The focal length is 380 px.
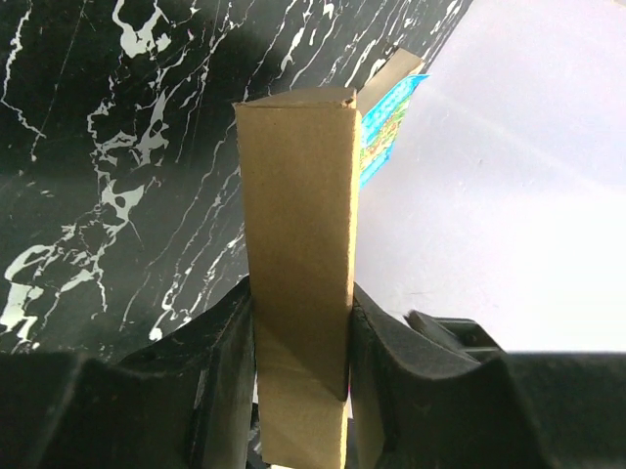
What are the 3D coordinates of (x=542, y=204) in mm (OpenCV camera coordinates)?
(389, -53, 625)

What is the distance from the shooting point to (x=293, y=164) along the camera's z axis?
9.7 centimetres

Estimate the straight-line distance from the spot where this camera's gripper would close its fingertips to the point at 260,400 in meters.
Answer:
0.044

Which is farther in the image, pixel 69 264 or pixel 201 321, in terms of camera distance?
pixel 69 264

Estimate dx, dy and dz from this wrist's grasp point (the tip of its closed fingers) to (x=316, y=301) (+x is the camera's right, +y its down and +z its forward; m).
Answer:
(0.005, 0.000, -0.036)

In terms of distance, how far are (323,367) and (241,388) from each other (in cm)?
3.1

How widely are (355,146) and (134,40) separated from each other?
4.40 inches

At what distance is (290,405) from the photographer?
5.16 inches

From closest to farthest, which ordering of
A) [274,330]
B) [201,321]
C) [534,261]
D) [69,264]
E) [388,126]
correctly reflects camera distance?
[201,321] < [274,330] < [69,264] < [388,126] < [534,261]

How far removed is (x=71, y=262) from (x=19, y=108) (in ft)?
0.293

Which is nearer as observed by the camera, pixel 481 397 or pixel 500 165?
pixel 481 397

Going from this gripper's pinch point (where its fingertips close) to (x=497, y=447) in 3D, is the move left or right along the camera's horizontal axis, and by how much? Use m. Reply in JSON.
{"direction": "right", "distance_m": 0.020}

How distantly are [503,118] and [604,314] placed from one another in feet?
1.171

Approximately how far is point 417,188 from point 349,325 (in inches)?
23.58

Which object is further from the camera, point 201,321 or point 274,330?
point 274,330

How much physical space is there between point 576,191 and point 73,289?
0.701m

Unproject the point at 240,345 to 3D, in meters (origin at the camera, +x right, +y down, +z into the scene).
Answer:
(-0.017, 0.028, 0.101)

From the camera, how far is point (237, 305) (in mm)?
109

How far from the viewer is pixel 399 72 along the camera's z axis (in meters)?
0.413

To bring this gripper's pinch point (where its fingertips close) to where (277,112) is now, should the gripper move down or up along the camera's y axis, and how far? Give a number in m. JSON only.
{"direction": "up", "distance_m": 0.049}

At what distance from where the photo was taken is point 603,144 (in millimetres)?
597

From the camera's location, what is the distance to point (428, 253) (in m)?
0.678

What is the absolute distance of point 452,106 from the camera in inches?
25.72

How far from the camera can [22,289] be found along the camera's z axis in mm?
177

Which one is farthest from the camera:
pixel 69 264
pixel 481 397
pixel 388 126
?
pixel 388 126

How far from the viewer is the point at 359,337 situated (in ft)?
0.331

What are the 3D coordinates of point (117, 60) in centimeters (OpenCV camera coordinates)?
(-7.3, -6.9, 14.8)
